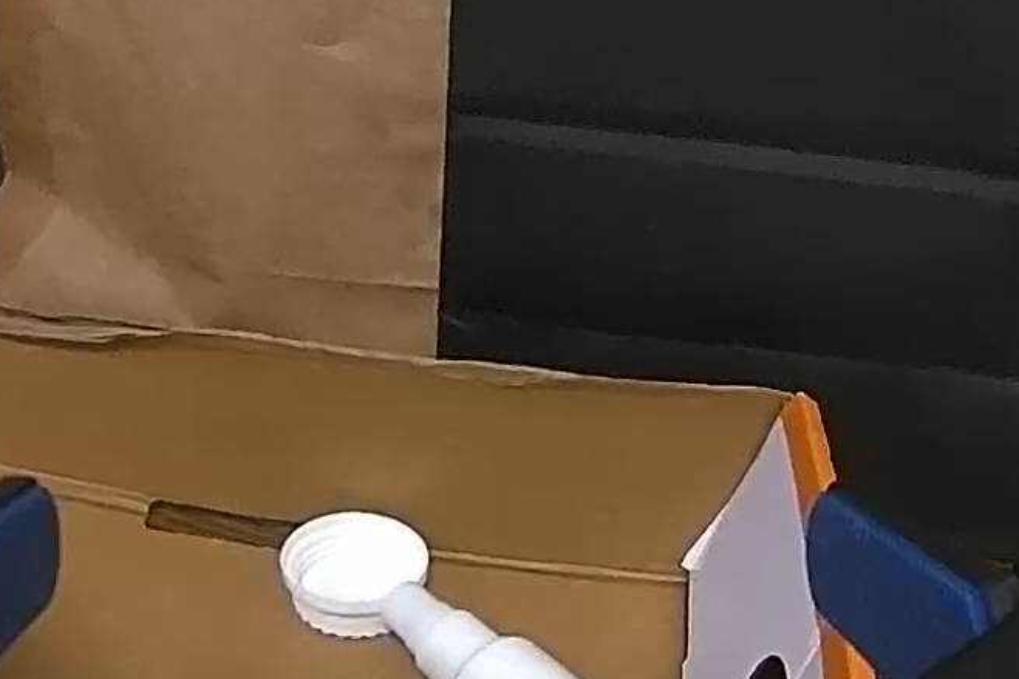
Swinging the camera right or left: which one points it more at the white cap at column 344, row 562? left
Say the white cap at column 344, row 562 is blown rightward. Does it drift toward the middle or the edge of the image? the middle
